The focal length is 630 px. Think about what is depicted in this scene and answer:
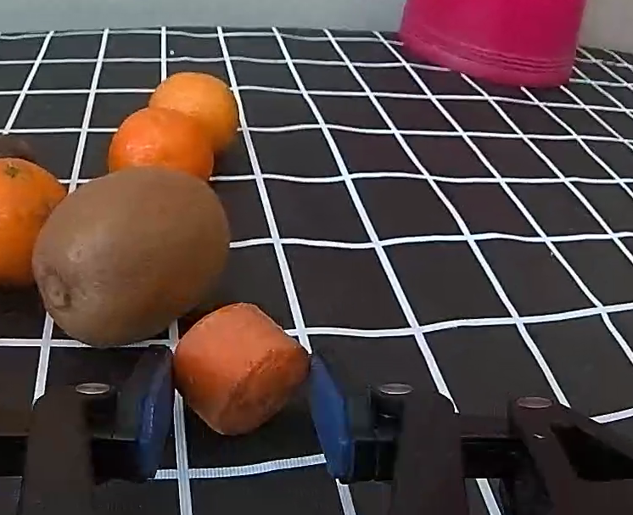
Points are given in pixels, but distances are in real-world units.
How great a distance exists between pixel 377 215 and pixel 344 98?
0.116 metres

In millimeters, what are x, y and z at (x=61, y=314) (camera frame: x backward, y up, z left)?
(-157, -16, 66)

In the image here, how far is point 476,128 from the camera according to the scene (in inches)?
13.43

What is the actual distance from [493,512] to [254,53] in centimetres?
32.5

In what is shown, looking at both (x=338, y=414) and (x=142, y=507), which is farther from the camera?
(x=142, y=507)

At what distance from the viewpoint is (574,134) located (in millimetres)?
355

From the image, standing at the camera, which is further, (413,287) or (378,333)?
(413,287)

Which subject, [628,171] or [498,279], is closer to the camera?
[498,279]

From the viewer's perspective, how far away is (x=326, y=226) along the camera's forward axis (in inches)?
9.75

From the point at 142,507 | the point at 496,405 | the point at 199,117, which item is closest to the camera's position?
the point at 142,507

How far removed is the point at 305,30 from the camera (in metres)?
0.442

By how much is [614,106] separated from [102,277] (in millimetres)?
385

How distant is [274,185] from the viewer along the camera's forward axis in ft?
0.872

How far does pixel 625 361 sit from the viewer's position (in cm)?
20.5

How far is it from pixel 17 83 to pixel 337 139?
0.184 meters

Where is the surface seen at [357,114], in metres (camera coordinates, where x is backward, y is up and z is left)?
(-0.334, 0.076, -0.023)

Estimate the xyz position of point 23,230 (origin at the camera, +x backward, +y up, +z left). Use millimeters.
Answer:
(-178, 7, 88)

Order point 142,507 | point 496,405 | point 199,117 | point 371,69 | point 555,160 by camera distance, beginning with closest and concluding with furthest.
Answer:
1. point 142,507
2. point 496,405
3. point 199,117
4. point 555,160
5. point 371,69

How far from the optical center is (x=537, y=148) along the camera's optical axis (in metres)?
0.332

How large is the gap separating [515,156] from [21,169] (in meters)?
0.241

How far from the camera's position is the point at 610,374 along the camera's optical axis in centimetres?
20.0

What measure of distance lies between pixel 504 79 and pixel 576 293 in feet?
0.716

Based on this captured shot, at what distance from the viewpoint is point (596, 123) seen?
0.378m
